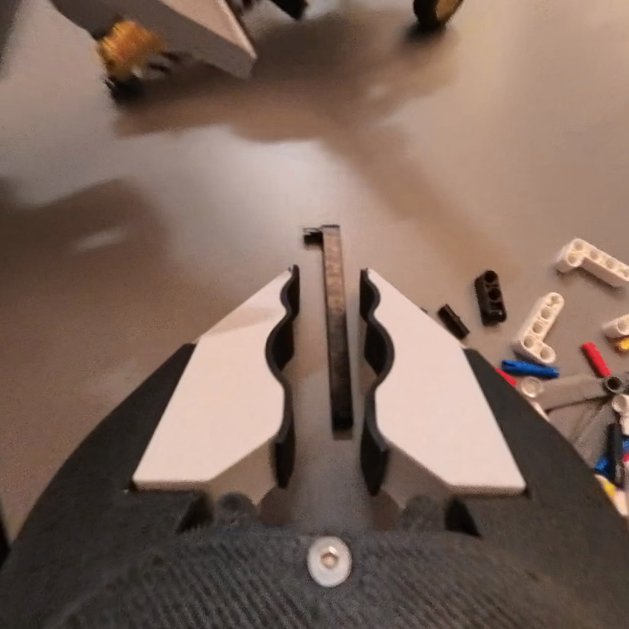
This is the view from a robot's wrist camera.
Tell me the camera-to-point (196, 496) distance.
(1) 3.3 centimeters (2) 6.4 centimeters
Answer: (2)
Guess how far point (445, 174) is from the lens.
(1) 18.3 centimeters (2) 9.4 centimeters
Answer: (1)
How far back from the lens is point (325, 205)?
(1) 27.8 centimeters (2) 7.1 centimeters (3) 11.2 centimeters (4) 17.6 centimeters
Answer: (4)
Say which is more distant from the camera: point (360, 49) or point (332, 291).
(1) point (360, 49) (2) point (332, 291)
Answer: (1)
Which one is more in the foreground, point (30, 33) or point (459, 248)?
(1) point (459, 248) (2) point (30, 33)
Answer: (1)
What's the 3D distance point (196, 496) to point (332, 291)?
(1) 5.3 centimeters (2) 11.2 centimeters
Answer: (2)
